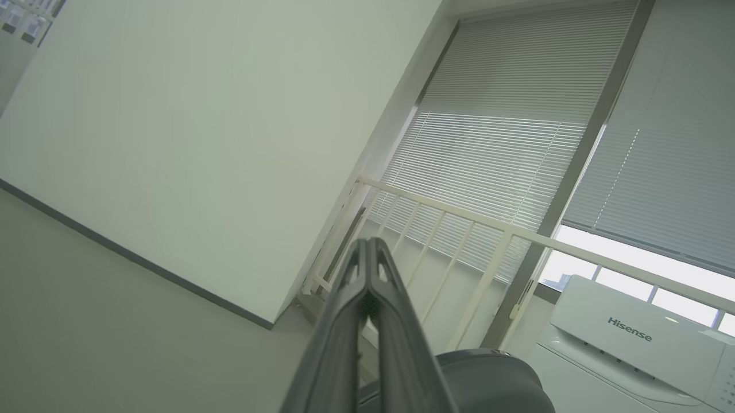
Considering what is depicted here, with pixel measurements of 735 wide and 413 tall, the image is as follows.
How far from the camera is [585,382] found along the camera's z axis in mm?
371

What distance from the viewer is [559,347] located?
40.4cm

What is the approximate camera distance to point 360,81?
4.496 feet

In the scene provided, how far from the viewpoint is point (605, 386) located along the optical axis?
0.357 meters

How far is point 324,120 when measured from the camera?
4.439ft

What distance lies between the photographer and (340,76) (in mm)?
1345

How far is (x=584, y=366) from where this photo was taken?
378 millimetres

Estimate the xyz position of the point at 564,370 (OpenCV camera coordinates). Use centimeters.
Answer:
(28.5, 24.7, 39.0)

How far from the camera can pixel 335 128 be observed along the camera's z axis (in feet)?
4.498

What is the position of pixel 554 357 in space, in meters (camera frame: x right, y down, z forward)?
(0.278, 0.234, 0.403)

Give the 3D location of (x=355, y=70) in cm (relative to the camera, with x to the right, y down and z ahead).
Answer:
(-5.8, -63.4, 135.8)

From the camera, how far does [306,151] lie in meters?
1.355
